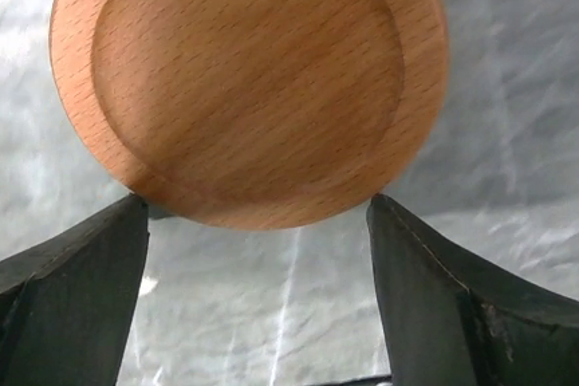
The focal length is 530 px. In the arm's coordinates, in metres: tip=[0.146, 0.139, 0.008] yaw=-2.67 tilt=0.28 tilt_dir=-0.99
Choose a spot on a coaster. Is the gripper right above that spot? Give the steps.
Coaster: pixel (249, 40)
Spot straight below the gripper: (257, 204)
Error right in the image: about 0.000 m
Error up in the image: about 0.053 m
Image right, in the arm's axes = (cos(yaw), sin(yaw)) = (cos(-2.67), sin(-2.67)) = (-0.891, -0.454)
Image up, in the arm's axes = (-sin(yaw), cos(yaw)) = (0.454, -0.891)
Move = error right * image right + error up * image up = 0.000 * (-0.891, -0.454) + 0.053 * (0.454, -0.891) = (0.024, -0.047) m
Goal = tip + move = (0.146, 0.139) + (0.024, -0.047) = (0.170, 0.092) m
Length of the move = sqrt(0.024^2 + (-0.047)^2) = 0.053 m
Lined up (within 0.02 m)? 0.053 >= 0.02, so no
